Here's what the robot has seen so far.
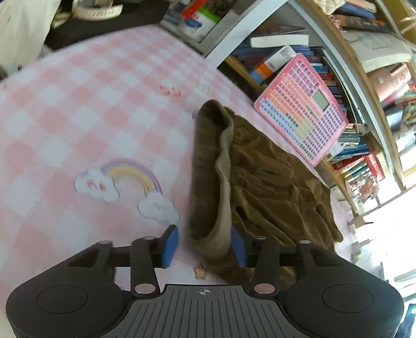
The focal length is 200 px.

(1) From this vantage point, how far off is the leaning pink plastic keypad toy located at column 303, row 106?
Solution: 51.9 cm
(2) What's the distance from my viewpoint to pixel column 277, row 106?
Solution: 50.8 cm
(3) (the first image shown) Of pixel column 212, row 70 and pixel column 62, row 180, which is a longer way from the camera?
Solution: Pixel column 212, row 70
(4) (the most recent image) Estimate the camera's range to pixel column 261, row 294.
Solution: 5.5 cm
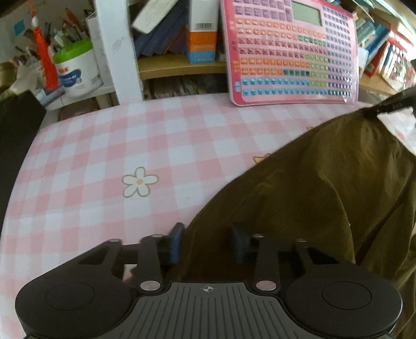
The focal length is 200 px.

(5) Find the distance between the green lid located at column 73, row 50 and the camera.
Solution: 23.8 cm
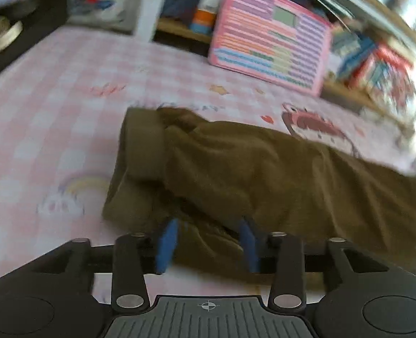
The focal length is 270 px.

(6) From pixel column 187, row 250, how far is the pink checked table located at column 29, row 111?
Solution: 24.3 cm
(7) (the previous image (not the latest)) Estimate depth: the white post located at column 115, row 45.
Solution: 20.7 cm
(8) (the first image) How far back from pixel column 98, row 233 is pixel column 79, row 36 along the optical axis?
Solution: 7.8 cm
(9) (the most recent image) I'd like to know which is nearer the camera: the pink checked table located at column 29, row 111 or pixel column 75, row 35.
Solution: The pink checked table located at column 29, row 111
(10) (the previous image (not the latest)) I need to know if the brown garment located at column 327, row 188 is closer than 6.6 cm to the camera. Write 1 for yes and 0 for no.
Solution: 0
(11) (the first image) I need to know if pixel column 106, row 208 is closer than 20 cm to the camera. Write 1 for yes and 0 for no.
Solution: 1
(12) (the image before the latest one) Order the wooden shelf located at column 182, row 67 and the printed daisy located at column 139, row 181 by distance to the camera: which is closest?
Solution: The printed daisy
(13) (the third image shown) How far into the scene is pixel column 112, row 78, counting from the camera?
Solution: 37.7 cm
